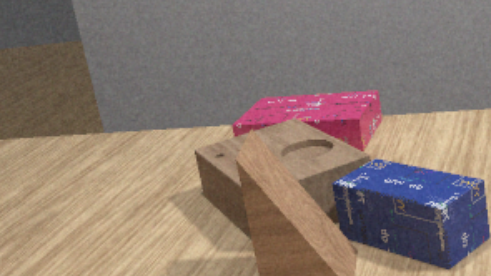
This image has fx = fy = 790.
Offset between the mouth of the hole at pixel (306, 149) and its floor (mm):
6
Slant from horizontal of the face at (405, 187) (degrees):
0
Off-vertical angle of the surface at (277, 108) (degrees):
90
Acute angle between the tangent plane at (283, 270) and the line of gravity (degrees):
0
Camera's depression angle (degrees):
19
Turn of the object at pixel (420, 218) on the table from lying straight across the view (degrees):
49
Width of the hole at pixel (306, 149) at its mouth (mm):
42
